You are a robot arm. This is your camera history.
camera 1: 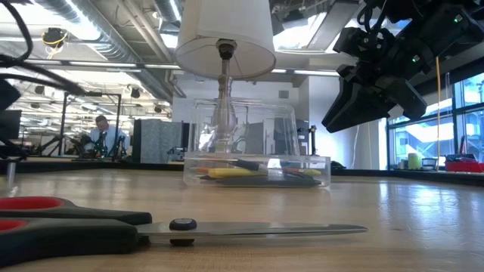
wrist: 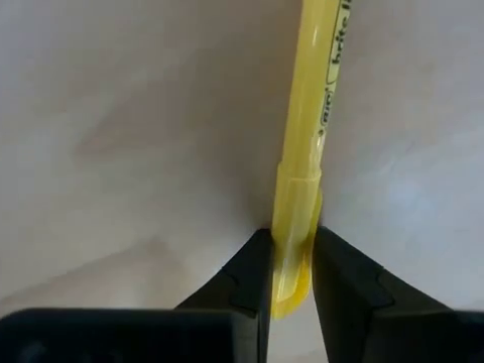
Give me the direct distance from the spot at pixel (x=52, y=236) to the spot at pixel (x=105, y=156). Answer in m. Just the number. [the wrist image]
0.036
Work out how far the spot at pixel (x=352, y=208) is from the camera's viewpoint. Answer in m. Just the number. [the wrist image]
0.104
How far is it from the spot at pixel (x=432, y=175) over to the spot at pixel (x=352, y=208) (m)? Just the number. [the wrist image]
0.026
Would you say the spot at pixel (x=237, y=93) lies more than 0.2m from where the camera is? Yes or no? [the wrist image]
No.
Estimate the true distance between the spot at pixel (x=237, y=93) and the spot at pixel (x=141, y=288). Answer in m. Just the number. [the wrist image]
0.081
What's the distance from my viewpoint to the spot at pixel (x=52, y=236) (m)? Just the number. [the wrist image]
0.105
